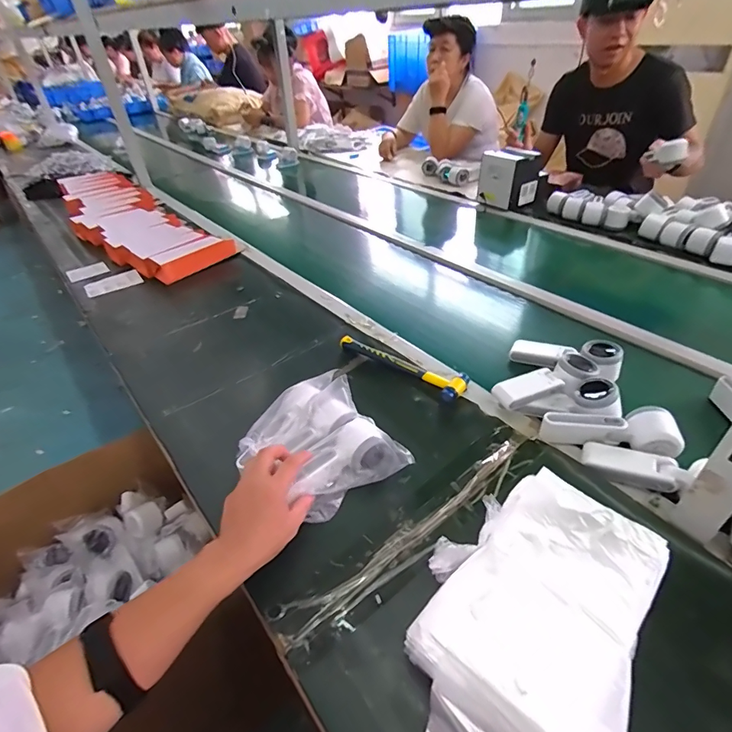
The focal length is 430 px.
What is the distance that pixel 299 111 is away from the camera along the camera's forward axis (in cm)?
227.0

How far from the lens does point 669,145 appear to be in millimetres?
1075

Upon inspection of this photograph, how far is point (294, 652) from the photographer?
0.416m

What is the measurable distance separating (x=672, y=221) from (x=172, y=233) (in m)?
1.286

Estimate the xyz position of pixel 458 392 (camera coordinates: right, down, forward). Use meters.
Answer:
(0.146, 0.041, 0.670)

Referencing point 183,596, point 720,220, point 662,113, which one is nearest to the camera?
point 183,596

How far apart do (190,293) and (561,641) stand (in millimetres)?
973

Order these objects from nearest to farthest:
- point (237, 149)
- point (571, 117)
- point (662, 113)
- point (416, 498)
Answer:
point (416, 498)
point (662, 113)
point (571, 117)
point (237, 149)

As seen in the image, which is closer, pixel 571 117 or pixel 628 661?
pixel 628 661

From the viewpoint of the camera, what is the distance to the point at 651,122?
136.1 centimetres

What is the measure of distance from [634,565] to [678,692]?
0.356 feet

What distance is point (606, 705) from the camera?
0.334m

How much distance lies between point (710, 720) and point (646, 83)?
5.347 feet

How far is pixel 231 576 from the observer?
1.400 feet

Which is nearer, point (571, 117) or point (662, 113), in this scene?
point (662, 113)

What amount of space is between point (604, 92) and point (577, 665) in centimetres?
169.6

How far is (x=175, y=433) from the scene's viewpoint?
717mm

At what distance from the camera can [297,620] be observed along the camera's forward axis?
0.439 metres

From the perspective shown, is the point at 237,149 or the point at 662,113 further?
the point at 237,149

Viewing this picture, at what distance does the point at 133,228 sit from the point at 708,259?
1.462 m

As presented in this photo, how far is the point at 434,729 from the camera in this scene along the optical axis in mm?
370

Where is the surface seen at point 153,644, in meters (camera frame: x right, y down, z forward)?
(-0.193, 0.253, 0.388)

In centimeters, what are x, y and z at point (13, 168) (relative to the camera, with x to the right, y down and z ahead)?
(-177.7, -99.5, 215.1)
